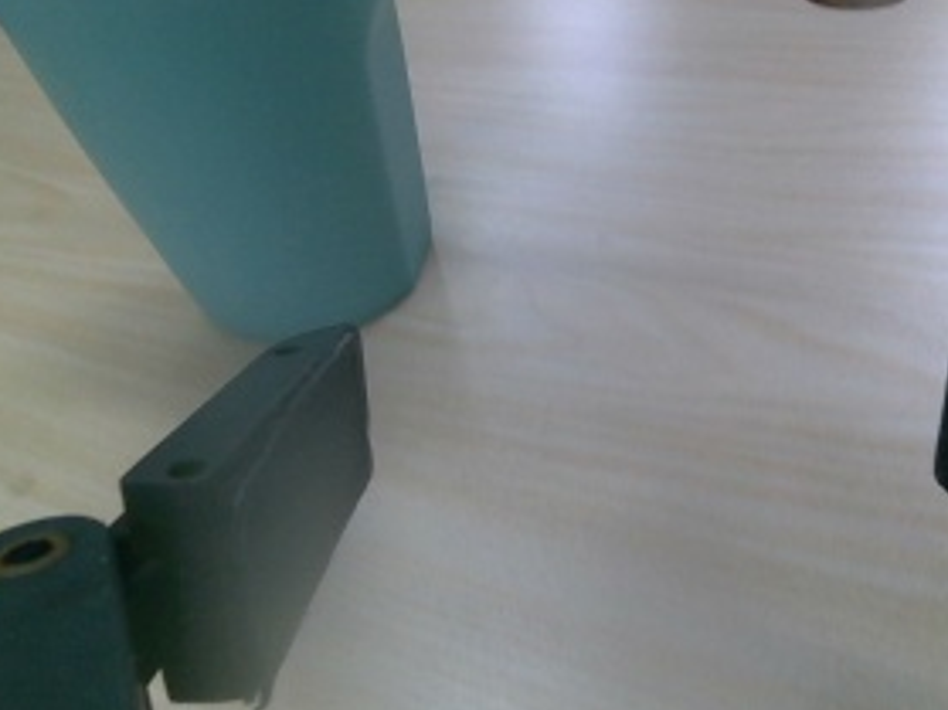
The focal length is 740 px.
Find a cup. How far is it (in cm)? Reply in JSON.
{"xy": [215, 62], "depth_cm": 15.3}
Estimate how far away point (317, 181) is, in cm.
17.9
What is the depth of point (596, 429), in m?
0.170
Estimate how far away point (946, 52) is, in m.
0.309
